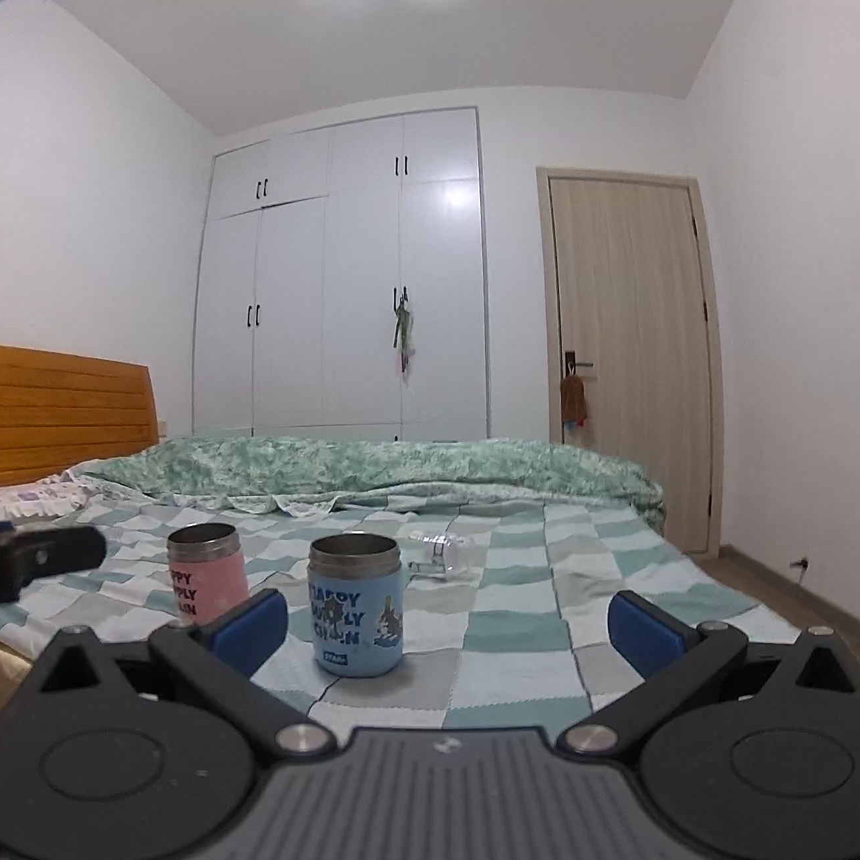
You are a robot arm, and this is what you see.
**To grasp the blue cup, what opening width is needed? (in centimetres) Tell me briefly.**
In reality, the blue cup is 7.9 cm wide.

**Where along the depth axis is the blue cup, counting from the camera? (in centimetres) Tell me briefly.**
Looking through the camera, the blue cup is about 37.4 cm away.

